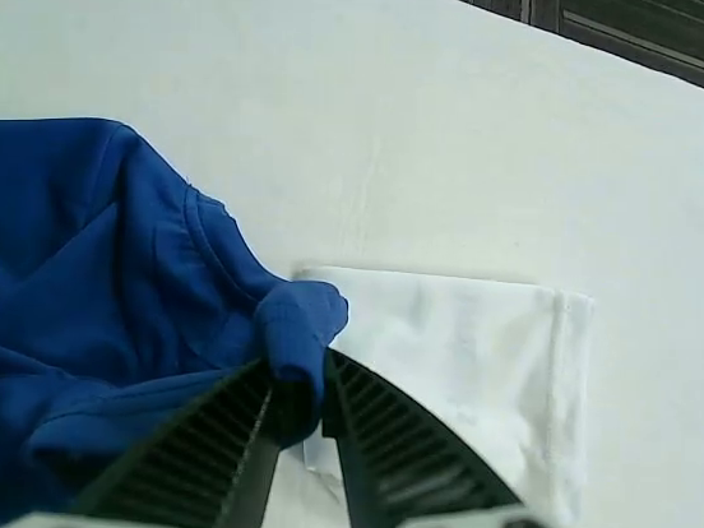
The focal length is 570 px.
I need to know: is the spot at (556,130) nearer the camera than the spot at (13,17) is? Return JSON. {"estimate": false}
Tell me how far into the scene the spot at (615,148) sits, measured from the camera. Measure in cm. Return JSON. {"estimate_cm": 40.8}
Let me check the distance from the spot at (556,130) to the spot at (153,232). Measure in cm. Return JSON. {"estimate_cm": 27.5}
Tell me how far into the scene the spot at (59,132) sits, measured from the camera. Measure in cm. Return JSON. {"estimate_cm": 29.7}
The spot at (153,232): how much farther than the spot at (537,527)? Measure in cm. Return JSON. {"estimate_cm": 20.5}
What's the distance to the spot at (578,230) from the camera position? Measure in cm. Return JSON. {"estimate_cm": 38.0}
